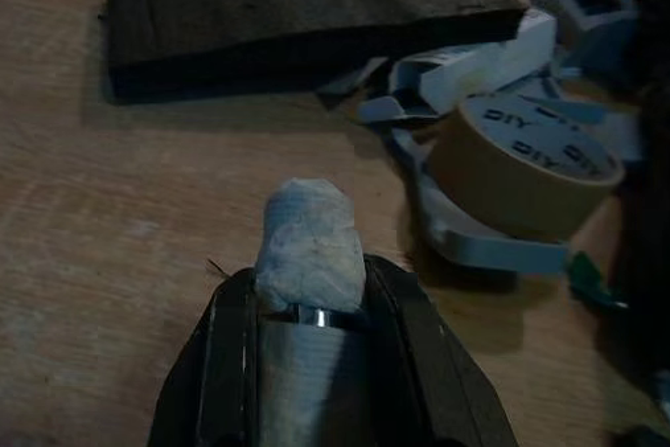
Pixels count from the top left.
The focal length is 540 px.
the crumpled white wad at [308, 246] span across:
0.019 m.
Euclidean distance the crumpled white wad at [308, 246] to the black foam slab at [296, 9]:
0.224 m.
